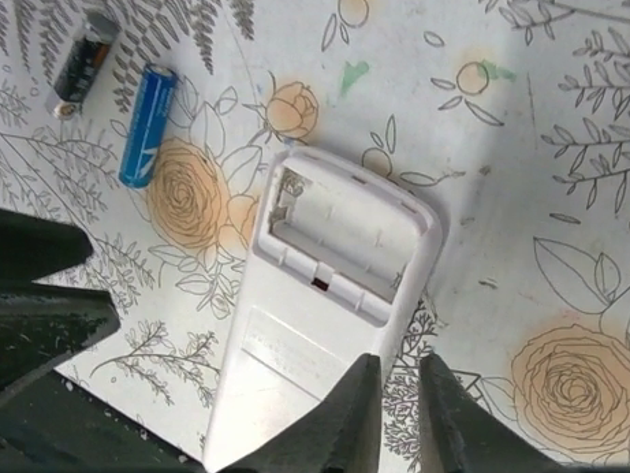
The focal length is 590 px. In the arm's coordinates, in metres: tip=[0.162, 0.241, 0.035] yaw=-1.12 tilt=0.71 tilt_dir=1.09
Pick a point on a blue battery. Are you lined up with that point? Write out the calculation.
Blue battery: pixel (156, 86)
Going straight down, the gripper lands at: (448, 326)
Error right in the image ~ -0.097 m
Error up in the image ~ 0.069 m
Image right, in the arm's axes = (cos(yaw), sin(yaw)) = (cos(-1.12), sin(-1.12)) = (0.436, -0.900)
Image up, in the arm's axes = (-sin(yaw), cos(yaw)) = (0.900, 0.436)
Move = error right * image right + error up * image up = -0.097 * (0.436, -0.900) + 0.069 * (0.900, 0.436) = (0.020, 0.117) m
New position = tip + move = (0.162, 0.241) + (0.020, 0.117) = (0.182, 0.358) m
Distance to move = sqrt(0.020**2 + 0.117**2) = 0.119 m
Lined up (within 0.02 m)? 0.119 >= 0.02, so no
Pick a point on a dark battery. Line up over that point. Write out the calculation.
Dark battery: pixel (100, 29)
Going straight down, the gripper lands at: (448, 326)
Error right in the image ~ -0.121 m
Error up in the image ~ 0.087 m
Image right, in the arm's axes = (cos(yaw), sin(yaw)) = (cos(-1.12), sin(-1.12)) = (0.436, -0.900)
Image up, in the arm's axes = (-sin(yaw), cos(yaw)) = (0.900, 0.436)
Move = error right * image right + error up * image up = -0.121 * (0.436, -0.900) + 0.087 * (0.900, 0.436) = (0.026, 0.147) m
New position = tip + move = (0.162, 0.241) + (0.026, 0.147) = (0.188, 0.388) m
Distance to move = sqrt(0.026**2 + 0.147**2) = 0.149 m
Lined up to begin with (within 0.02 m)? 0.149 >= 0.02, so no
